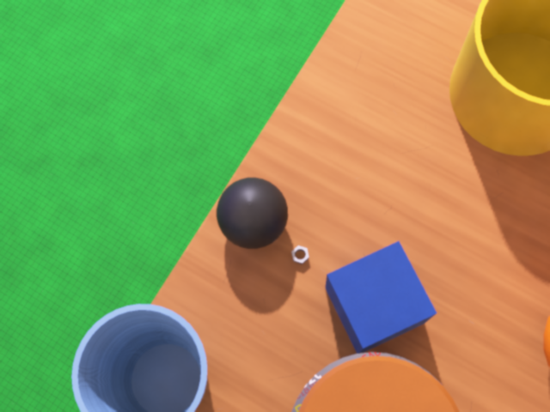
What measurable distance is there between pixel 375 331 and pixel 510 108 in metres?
0.146

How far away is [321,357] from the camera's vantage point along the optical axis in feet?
1.453

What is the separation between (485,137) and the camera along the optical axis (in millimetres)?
465

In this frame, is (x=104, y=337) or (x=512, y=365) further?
(x=512, y=365)

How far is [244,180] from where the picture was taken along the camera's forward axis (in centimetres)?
43.9

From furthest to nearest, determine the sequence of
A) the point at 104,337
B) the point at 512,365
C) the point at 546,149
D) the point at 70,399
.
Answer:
the point at 70,399 → the point at 546,149 → the point at 512,365 → the point at 104,337

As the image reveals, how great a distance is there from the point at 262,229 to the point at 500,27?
0.680 ft

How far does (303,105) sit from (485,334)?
0.183m

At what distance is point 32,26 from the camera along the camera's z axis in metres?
1.316

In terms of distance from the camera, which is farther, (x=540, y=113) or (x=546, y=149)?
(x=546, y=149)

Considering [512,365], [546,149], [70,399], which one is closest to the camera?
[512,365]

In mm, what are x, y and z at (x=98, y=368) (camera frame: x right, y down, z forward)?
(-94, 86, 395)

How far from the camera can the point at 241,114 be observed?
125.2cm

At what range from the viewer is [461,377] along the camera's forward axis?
0.436m

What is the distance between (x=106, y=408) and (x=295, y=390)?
0.112 metres

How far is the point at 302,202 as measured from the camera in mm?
470

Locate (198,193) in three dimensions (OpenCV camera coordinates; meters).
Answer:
(-0.124, -0.020, 1.216)

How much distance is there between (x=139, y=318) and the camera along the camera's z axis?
0.392 m

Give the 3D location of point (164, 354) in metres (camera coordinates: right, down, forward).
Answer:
(-0.066, 0.088, 0.444)

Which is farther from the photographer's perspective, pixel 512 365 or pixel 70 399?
pixel 70 399

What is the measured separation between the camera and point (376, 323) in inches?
15.87

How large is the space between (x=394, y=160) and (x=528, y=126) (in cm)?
8.5

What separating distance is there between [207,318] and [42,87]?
3.098 ft
